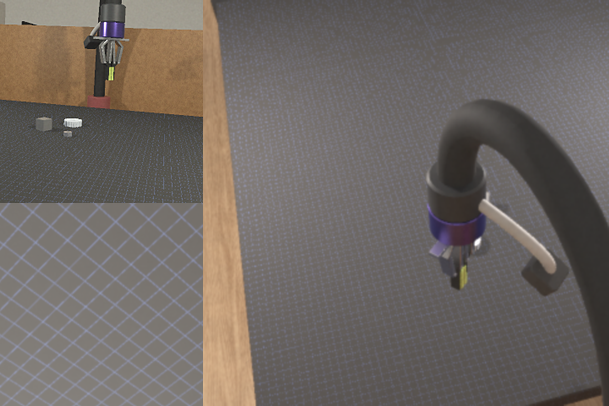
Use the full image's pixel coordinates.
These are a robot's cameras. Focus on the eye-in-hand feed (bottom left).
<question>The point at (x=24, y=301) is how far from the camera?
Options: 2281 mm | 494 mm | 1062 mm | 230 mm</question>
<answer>230 mm</answer>
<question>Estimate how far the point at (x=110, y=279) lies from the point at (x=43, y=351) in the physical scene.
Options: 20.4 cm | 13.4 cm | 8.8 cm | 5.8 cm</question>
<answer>5.8 cm</answer>
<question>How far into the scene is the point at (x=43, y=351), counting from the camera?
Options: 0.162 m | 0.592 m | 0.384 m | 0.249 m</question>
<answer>0.249 m</answer>
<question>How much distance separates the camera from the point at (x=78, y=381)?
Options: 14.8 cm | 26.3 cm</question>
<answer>26.3 cm</answer>
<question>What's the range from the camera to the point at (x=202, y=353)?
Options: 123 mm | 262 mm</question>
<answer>262 mm</answer>
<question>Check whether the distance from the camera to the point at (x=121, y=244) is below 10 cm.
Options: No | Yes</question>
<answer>No</answer>
